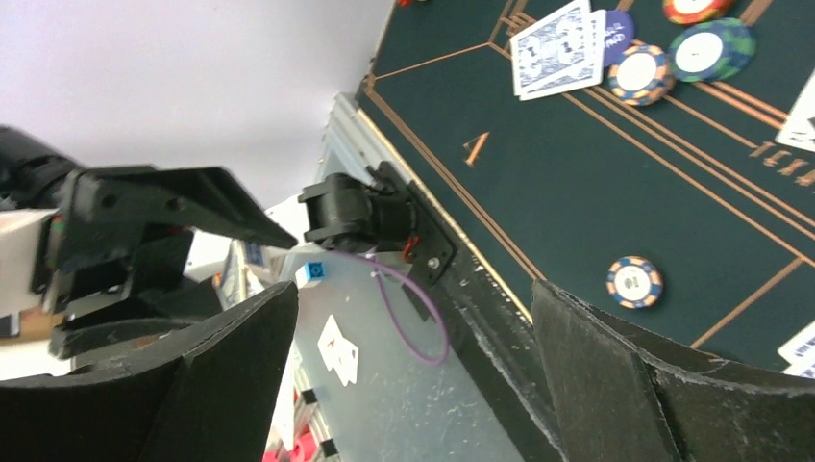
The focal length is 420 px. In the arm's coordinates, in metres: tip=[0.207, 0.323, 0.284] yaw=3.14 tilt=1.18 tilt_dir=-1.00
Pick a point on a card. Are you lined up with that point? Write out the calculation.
Card: at (547, 45)
Where the gripper would land if lowered vertically: (692, 288)
Error right in the image ≈ -0.107 m
Error up in the image ≈ 0.230 m
Image right, in the arm's axes = (cos(yaw), sin(yaw)) = (cos(3.14), sin(3.14)) = (-1.000, 0.002)
Image up, in the arm's axes = (-sin(yaw), cos(yaw)) = (-0.002, -1.000)
Move = error right × image right + error up × image up = -0.107 × (-1.000, 0.002) + 0.230 × (-0.002, -1.000) = (0.107, -0.230) m
Goal = tip + move = (0.207, 0.323) + (0.107, -0.230) = (0.314, 0.093) m
Distance to move = √(0.107² + (-0.230)²) = 0.254 m
Lined up (within 0.02 m)? 0.254 ≥ 0.02, so no
